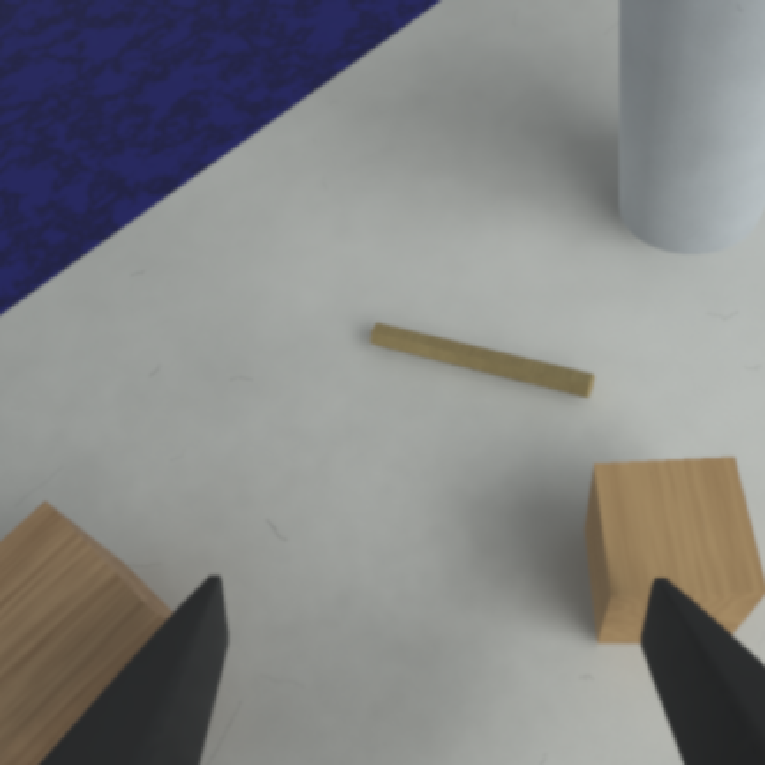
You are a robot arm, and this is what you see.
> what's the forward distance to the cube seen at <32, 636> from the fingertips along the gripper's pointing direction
~0.012m
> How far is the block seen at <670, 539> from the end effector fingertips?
~0.056m
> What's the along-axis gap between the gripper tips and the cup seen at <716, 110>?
~0.103m
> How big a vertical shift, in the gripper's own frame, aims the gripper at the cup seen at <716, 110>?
0.088m up
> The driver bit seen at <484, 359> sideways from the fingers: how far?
0.021m right
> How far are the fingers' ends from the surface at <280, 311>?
~0.154m
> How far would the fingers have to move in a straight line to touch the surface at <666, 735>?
~0.074m
